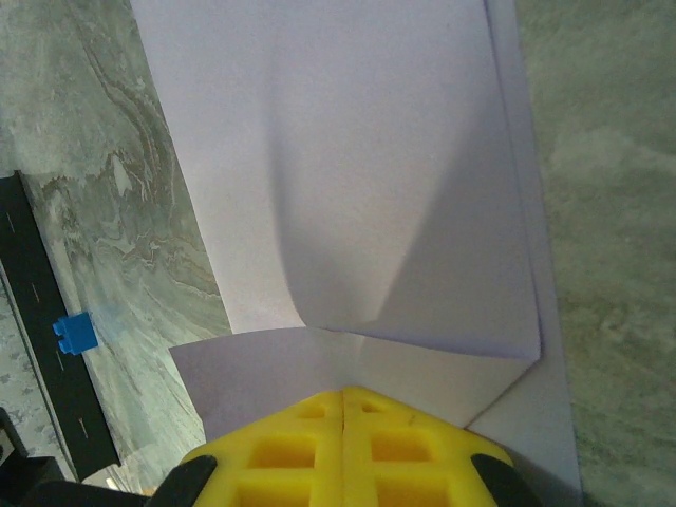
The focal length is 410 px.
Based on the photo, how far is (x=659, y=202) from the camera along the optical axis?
0.142ft

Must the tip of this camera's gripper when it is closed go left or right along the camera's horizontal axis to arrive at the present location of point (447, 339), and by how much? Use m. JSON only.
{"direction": "right", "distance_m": 0.017}

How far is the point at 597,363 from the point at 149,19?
138 millimetres

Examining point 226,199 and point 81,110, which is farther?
point 81,110

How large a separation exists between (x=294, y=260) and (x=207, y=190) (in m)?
0.042

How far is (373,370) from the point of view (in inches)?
3.36

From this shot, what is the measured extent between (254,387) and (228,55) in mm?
86

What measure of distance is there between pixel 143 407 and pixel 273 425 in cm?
25.5

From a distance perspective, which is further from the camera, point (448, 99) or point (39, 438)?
point (39, 438)

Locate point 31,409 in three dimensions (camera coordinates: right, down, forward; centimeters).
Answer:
(-45.5, 22.9, 60.2)

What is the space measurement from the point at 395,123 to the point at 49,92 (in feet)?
0.863

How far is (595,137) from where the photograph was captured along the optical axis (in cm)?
4.6

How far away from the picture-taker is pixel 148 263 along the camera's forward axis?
0.602ft

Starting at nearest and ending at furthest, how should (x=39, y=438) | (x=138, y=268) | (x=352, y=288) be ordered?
1. (x=352, y=288)
2. (x=138, y=268)
3. (x=39, y=438)

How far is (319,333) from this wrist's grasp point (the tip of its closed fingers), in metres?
0.018

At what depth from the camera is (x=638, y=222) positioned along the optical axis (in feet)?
0.148

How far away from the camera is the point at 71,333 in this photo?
34.8cm

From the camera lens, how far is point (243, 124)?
9.7 cm

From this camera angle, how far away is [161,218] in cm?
15.7

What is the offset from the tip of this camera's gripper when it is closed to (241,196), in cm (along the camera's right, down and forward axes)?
(-2.6, -5.0, 1.4)

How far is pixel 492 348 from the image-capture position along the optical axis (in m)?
0.063

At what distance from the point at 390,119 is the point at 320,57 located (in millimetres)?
19

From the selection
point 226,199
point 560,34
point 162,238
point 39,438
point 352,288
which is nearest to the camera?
point 560,34

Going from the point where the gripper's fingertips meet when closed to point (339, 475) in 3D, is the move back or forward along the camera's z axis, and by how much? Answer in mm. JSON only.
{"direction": "back", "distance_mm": 35}

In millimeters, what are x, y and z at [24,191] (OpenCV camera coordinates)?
(-355, -70, 461)

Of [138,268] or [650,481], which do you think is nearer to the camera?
[650,481]

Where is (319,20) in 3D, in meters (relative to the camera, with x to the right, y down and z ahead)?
(-0.003, -0.041, 0.071)
